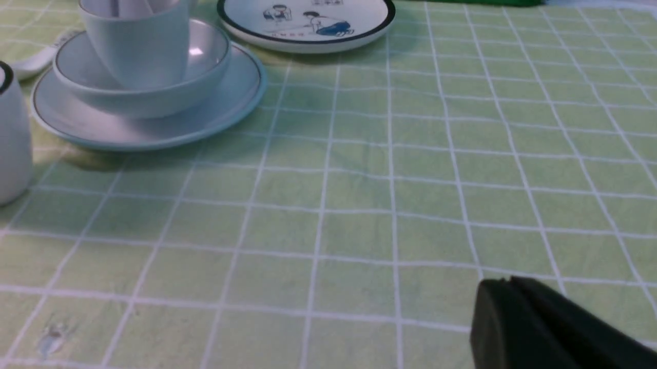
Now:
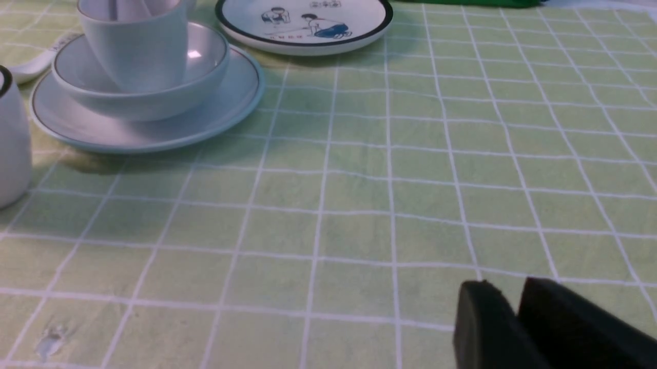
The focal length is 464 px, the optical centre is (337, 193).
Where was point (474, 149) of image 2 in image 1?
[476, 148]
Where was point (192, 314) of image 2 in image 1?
[192, 313]
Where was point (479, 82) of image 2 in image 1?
[481, 81]
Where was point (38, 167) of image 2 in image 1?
[39, 164]
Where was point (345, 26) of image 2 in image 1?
[347, 24]
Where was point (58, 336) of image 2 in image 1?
[59, 334]
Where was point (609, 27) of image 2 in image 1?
[611, 26]
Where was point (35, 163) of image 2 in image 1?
[35, 160]
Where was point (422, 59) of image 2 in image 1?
[424, 57]
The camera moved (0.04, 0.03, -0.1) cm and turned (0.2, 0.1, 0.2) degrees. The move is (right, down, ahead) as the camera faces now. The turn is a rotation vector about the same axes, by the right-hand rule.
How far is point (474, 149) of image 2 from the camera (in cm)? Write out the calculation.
Match in image 1: (476, 148)
Lens distortion: small
With the camera's turn undone = (476, 148) rotated by (-0.2, -0.1, -0.2) degrees = (475, 149)
Parallax in x = 475 - 474 = 1 px, too small to triangulate
Estimated depth: about 37.0 cm
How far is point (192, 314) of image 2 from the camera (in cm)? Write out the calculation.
Match in image 1: (192, 313)
Lens distortion: small
With the camera's turn undone = (192, 313) rotated by (-0.2, -0.1, -0.2) degrees = (191, 315)
Parallax in x = 191 - 192 = -1 px, too small to triangulate
Estimated depth: about 25.2 cm
